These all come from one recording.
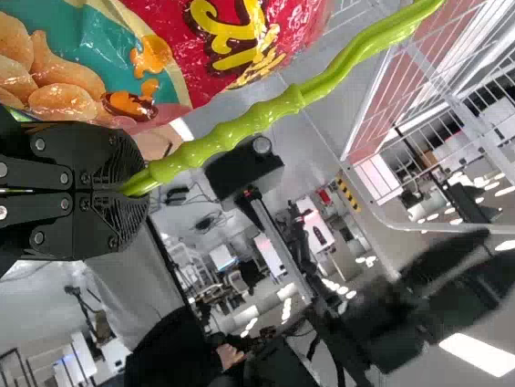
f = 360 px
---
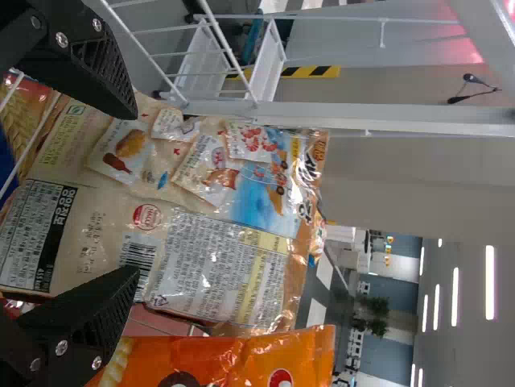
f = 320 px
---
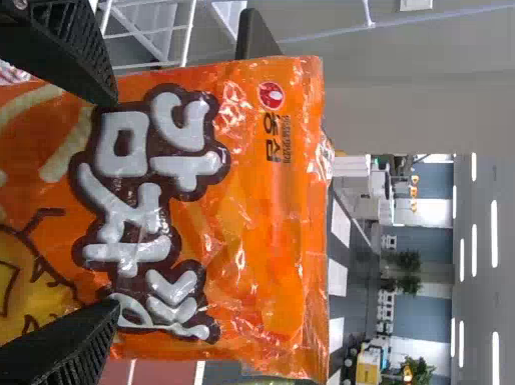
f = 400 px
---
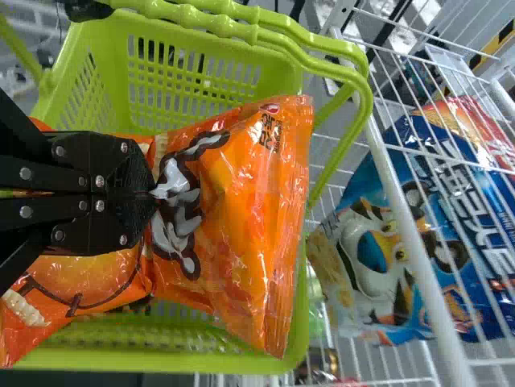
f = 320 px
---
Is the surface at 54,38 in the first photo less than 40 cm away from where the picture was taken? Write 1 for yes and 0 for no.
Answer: 1
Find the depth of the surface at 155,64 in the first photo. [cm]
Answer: 17.3
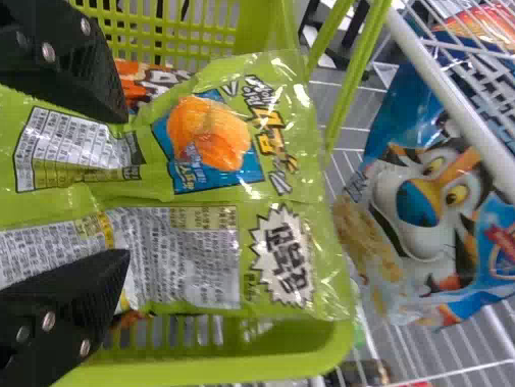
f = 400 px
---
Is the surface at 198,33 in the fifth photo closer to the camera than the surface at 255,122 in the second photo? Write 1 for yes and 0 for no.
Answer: 0
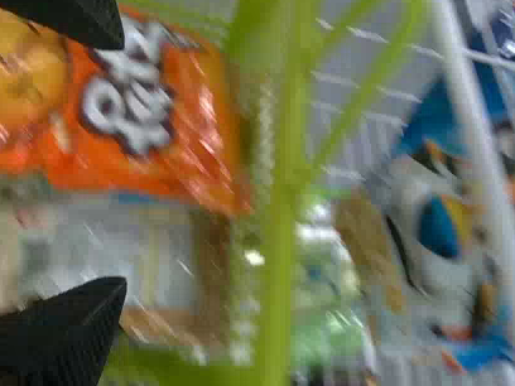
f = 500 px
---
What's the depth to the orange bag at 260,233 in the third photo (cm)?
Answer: 18.7
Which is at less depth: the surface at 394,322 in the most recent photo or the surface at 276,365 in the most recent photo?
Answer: surface at 276,365 in the most recent photo
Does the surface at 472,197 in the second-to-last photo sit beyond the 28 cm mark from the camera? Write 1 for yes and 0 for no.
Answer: 1
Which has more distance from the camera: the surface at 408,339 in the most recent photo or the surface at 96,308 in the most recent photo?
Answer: surface at 408,339 in the most recent photo
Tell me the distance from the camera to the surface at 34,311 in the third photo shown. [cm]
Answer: 18.1
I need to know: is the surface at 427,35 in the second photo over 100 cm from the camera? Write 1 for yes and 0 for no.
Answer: 1
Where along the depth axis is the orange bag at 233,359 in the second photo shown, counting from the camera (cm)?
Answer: 15.7
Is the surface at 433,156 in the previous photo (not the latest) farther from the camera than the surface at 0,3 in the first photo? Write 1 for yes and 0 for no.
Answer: 1
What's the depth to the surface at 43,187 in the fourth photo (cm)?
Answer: 10.6
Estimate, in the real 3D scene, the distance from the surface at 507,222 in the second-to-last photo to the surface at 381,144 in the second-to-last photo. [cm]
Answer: 16.1
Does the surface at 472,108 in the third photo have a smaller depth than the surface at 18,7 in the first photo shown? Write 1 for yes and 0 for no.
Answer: 0
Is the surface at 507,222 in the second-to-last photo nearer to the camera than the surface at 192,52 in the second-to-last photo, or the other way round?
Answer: surface at 507,222 in the second-to-last photo
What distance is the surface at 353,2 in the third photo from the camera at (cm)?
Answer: 155.2
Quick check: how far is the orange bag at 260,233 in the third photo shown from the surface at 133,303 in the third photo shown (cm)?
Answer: 6.6
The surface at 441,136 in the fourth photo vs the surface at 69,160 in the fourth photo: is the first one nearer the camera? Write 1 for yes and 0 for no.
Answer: 0
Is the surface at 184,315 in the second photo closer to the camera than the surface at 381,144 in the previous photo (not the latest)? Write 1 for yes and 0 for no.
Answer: 1
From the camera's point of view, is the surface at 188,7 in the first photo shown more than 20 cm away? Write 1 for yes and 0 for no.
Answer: 0
